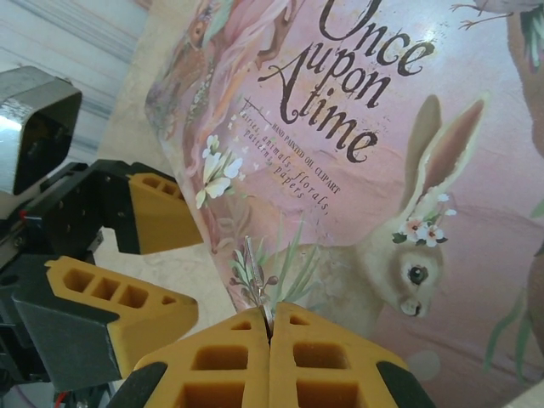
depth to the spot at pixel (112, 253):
0.439 m
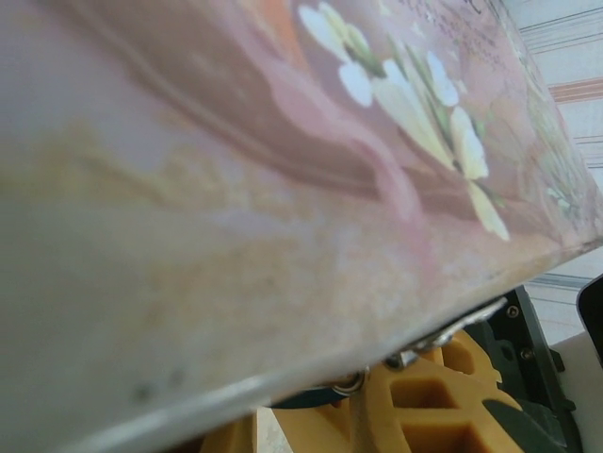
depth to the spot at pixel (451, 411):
0.061 m
